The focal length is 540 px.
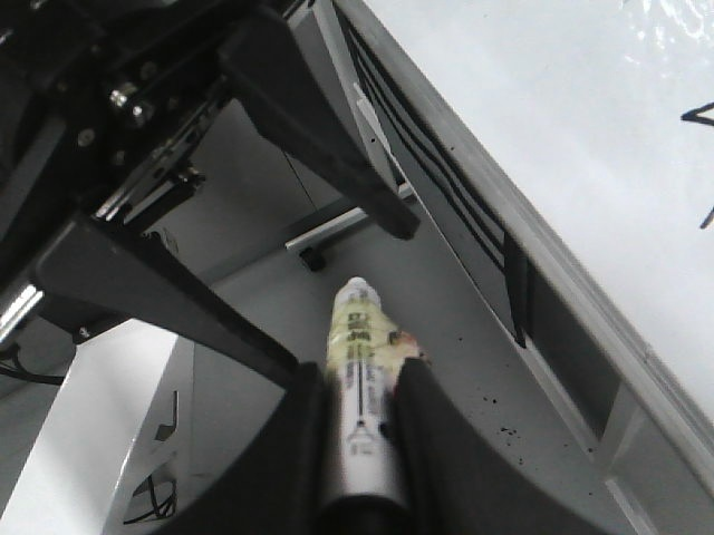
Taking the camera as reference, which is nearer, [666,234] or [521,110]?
[666,234]

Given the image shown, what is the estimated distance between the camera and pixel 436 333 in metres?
1.242

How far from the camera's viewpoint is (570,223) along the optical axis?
10.92 inches

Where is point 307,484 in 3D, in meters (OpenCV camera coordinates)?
(-0.007, 0.030, 0.073)

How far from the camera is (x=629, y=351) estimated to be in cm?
24.8

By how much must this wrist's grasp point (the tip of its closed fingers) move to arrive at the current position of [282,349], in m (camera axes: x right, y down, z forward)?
(-0.028, 0.000, 0.070)

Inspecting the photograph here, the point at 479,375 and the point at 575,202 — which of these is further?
the point at 479,375

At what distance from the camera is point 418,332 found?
4.114 feet

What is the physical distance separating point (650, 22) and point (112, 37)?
0.219 metres

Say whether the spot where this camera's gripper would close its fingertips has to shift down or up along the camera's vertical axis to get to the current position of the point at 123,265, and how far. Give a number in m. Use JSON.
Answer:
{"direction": "up", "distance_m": 0.029}

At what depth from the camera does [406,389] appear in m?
0.099

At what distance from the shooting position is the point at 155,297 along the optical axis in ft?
0.534

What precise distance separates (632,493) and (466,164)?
45.2 cm

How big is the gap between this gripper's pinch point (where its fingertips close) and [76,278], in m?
0.095

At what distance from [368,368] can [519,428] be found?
1.068 metres

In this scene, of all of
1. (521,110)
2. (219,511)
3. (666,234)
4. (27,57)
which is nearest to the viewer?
(219,511)

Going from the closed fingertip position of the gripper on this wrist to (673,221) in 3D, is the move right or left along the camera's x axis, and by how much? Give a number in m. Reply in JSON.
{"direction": "right", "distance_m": 0.131}

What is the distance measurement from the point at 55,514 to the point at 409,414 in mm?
509

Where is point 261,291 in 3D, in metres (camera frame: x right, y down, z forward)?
(-0.264, 0.093, 1.440)

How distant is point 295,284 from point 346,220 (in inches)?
8.47

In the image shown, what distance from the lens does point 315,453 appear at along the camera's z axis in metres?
0.083

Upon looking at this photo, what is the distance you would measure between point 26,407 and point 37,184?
5.339 ft

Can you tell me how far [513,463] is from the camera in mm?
1050

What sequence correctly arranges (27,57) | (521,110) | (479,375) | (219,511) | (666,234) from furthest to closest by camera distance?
(479,375), (521,110), (666,234), (27,57), (219,511)

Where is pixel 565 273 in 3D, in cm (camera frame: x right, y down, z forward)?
(10.3, 0.9, 27.7)

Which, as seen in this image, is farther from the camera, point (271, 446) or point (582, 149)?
point (582, 149)

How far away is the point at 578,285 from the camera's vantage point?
0.271 m
